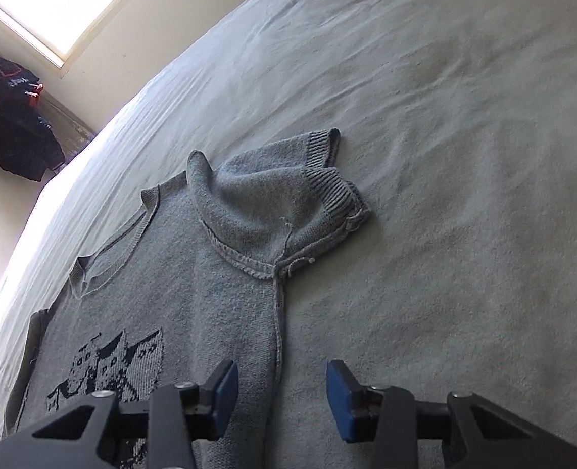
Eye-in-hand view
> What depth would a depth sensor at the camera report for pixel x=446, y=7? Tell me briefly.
About 27.4cm.
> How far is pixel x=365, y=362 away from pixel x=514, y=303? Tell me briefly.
Looks like 6.5cm.
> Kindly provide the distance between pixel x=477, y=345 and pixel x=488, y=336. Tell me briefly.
It's about 0.5cm.
